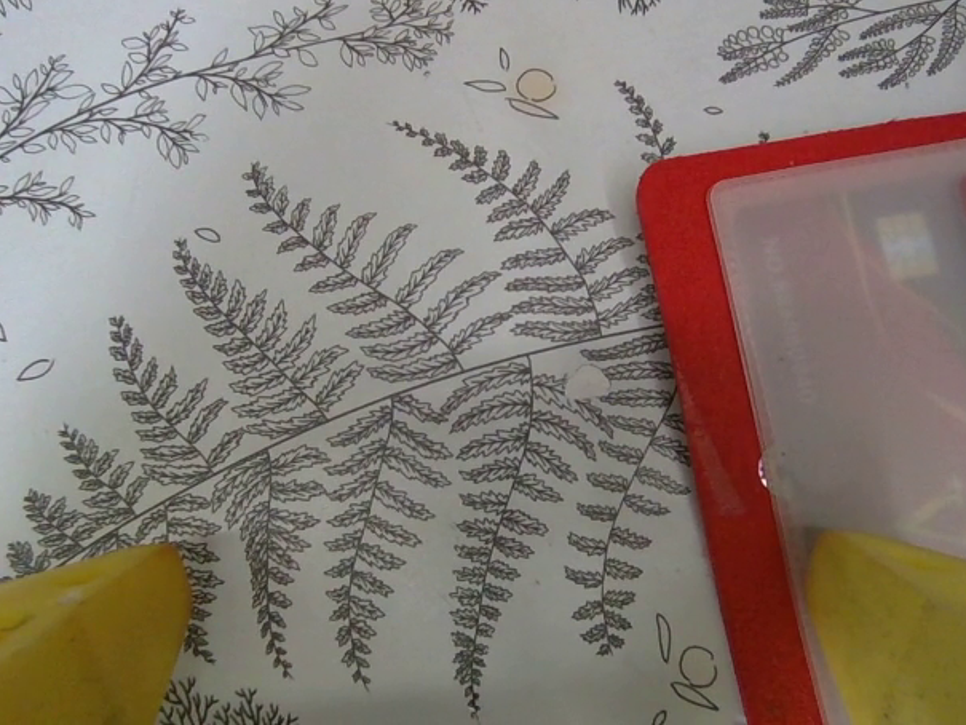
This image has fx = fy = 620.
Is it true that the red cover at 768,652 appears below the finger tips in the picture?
Yes.
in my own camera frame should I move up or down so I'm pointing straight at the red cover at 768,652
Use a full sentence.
To face the red cover at 768,652 head-on, the arm should shift in its camera frame down.
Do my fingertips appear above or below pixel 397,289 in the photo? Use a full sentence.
The fingertips appear below pixel 397,289 in the photo.
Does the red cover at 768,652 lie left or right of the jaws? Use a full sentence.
In this image, the red cover at 768,652 sits on the gripper's right.
